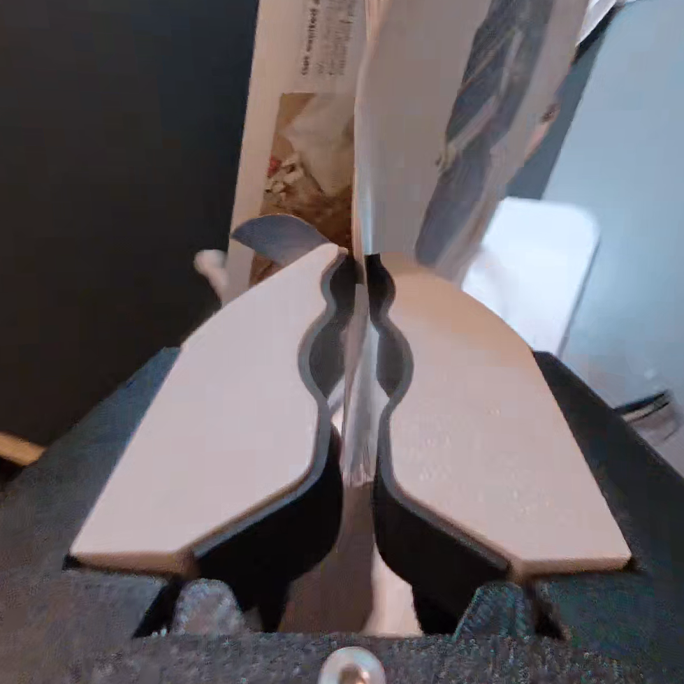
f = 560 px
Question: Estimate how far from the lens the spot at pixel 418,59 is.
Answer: About 0.111 metres.

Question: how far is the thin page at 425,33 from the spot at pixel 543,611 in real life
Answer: It comes to 0.102 metres.

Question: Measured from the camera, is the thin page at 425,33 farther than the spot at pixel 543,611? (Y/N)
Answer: Y

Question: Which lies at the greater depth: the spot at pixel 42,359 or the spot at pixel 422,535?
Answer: The spot at pixel 42,359 is the more distant one.

